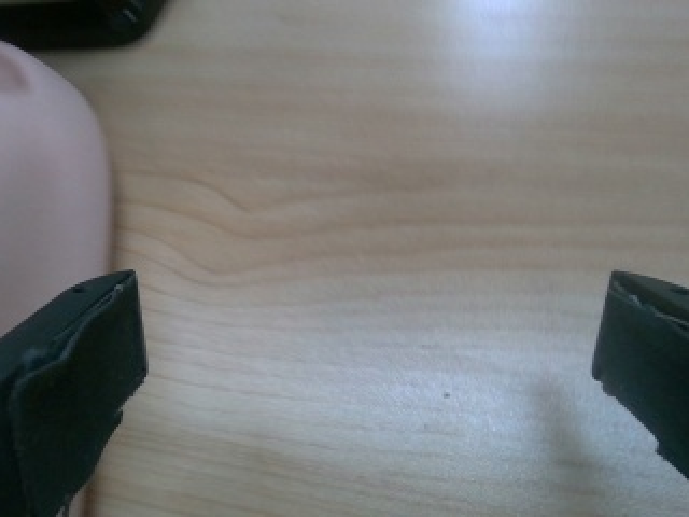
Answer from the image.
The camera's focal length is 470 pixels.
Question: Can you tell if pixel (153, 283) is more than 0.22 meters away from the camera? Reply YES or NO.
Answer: NO

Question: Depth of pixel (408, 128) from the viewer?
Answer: 0.171 meters

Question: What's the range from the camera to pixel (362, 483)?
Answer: 0.114 meters

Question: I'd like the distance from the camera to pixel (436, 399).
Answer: 0.122 meters

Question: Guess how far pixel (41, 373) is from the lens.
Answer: 0.060 meters

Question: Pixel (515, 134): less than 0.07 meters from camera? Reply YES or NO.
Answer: NO

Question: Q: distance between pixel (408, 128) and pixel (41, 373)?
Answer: 0.143 meters

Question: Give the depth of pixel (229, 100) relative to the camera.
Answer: 0.193 meters

